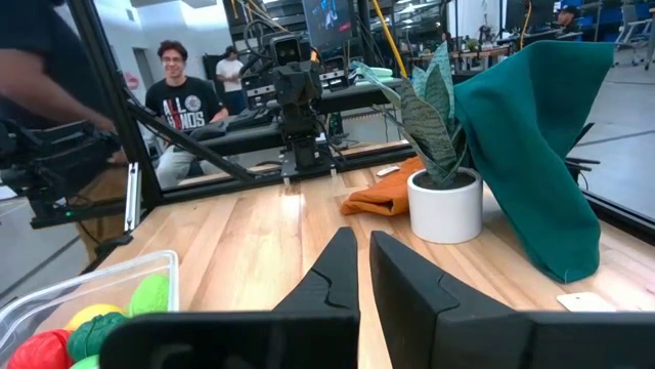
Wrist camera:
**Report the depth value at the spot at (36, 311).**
Around 13.7 in.

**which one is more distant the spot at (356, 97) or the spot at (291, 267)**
The spot at (356, 97).

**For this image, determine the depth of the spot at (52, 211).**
Around 30.2 in.

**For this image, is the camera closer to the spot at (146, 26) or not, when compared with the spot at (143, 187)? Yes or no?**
No.

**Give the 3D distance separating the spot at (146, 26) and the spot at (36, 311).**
Around 197.5 in.

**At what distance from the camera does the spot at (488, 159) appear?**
Around 15.4 in.

